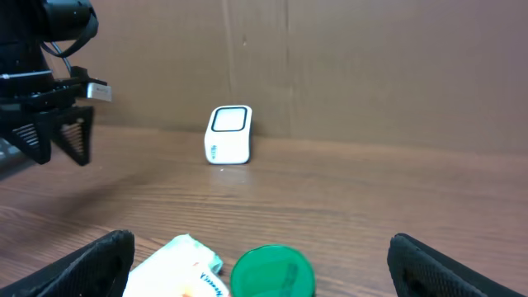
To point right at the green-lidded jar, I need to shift 8 mm to the right and 104 mm down.
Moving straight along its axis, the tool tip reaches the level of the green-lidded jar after 76 mm.
